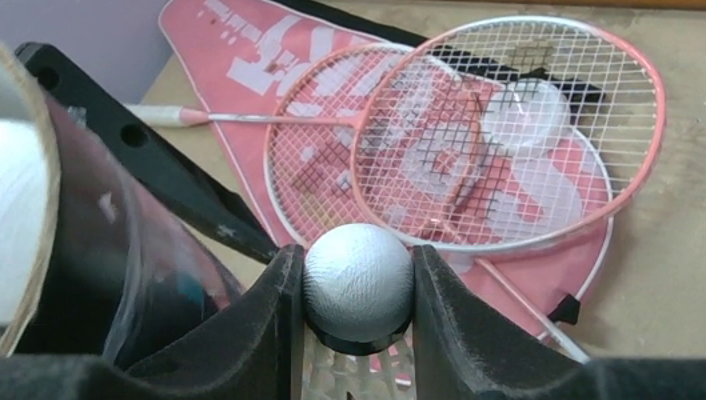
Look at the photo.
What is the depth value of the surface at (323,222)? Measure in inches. 19.4 inches
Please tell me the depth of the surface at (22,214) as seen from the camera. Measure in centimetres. 9.0 centimetres
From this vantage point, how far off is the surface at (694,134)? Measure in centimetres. 37.8 centimetres
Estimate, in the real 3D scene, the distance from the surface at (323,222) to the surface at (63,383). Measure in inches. 18.0 inches
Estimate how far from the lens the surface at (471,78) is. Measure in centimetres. 47.5 centimetres
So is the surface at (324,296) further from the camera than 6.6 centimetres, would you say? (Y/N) Y
